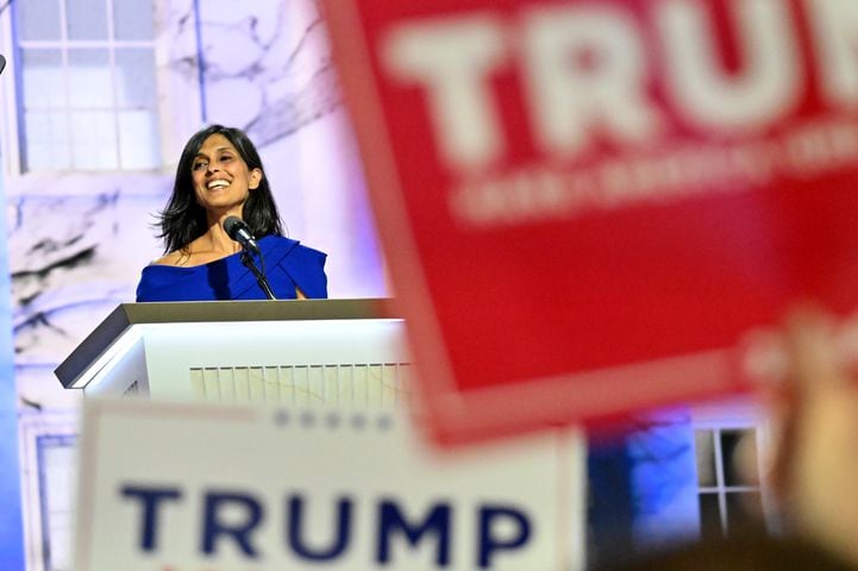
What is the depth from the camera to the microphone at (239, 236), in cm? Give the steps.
Edge pixels: (227, 217), (257, 253)
Real span parallel to the image plane ~ 10.7 cm
Span in the image = sqrt((257 - 227)**2 + (253 - 217)**2) = 47 px
Focal length ~ 5060 px
Distance from the camera = focal length * real span / span in the image = 5060 * 10.7 / 47 = 1152.0 cm
